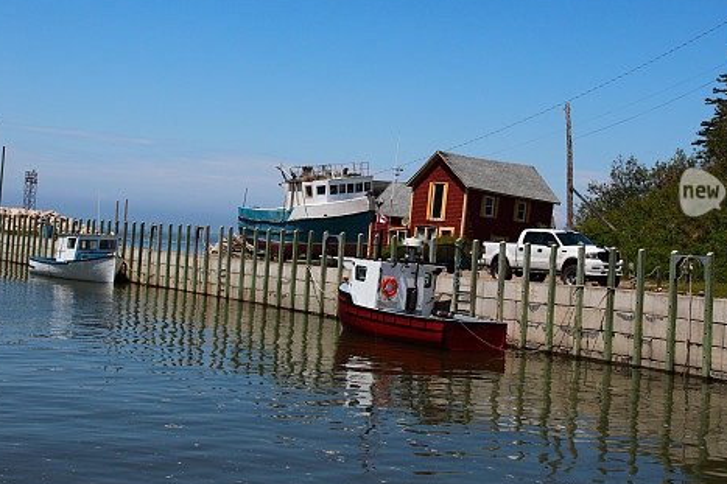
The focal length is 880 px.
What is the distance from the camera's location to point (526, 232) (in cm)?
3572

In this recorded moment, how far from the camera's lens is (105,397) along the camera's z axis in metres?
20.7

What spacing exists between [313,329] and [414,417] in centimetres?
1695

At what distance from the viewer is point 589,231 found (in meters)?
51.6

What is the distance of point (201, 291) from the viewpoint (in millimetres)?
49420

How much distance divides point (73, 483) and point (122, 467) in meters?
1.09

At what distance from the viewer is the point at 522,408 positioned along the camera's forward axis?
21239 millimetres

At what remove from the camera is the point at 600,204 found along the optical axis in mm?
72650

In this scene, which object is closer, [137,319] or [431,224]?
[137,319]

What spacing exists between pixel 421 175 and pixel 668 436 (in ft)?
117

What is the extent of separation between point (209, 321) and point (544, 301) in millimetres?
14991

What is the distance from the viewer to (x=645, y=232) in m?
46.3

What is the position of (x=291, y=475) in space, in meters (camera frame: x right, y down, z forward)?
(-1.14, 3.75, 14.49)

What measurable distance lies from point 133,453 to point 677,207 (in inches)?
1527

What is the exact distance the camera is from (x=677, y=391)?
23.6 meters

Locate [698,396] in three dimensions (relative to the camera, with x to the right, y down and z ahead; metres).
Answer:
(8.77, 4.03, 22.98)

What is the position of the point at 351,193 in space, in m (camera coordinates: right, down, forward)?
(-0.82, -3.28, 59.69)

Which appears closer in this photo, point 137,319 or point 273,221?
point 137,319

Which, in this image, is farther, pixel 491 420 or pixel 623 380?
pixel 623 380

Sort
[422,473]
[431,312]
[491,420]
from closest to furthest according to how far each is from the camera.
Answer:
[422,473] < [491,420] < [431,312]

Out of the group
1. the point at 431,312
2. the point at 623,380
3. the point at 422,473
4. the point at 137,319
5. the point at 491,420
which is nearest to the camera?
the point at 422,473

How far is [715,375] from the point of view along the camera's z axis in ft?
80.4

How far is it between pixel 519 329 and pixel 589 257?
4.55 metres
